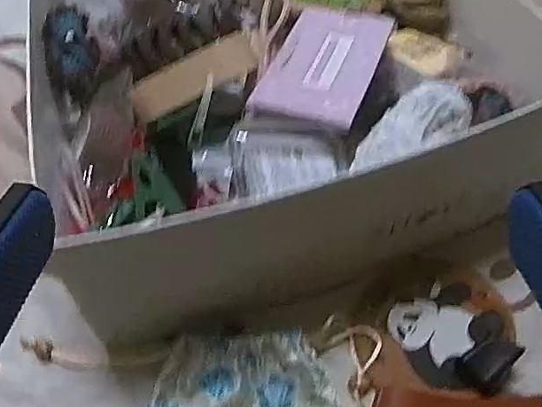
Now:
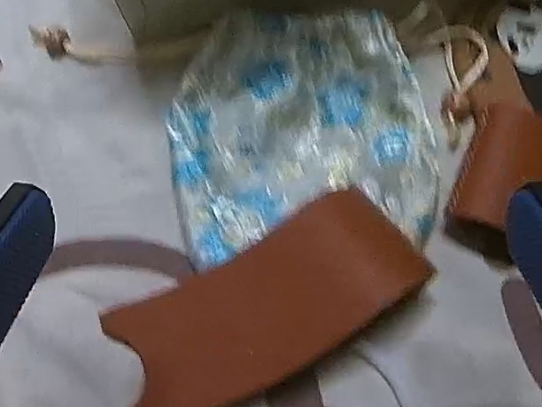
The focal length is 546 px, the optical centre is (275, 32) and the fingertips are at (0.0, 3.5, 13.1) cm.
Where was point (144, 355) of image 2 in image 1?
out of view
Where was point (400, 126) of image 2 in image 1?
out of view
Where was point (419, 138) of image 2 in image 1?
out of view
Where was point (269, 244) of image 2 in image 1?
out of view
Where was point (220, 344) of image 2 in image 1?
out of view
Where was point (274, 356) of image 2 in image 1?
out of view
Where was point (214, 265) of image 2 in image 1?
out of view
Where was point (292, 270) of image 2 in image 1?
out of view
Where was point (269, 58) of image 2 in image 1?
[217, 367]
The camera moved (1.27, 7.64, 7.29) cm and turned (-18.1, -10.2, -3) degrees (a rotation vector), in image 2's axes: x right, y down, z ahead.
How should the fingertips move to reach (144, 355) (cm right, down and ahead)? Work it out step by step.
Same point in image 1: out of view, so can't triangulate
Depth ≈ 15.0 cm
Right of the camera ≈ -4.2 cm
Down from the camera ≈ 10.4 cm
Offset = (right, down, depth) - fingertips = (-4.2, 10.4, 15.0) - (0.0, 3.5, 13.1) = (-4.2, 6.9, 1.9) cm
Would the fingertips close on that exact spot? no
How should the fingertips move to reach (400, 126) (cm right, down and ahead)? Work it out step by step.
Same point in image 1: out of view, so can't triangulate
Depth ≈ 18.9 cm
Right of the camera ≈ 4.5 cm
Down from the camera ≈ 3.3 cm
Offset = (right, down, depth) - fingertips = (4.5, 3.3, 18.9) - (0.0, 3.5, 13.1) = (4.5, -0.2, 5.8) cm
Would the fingertips close on that exact spot? no
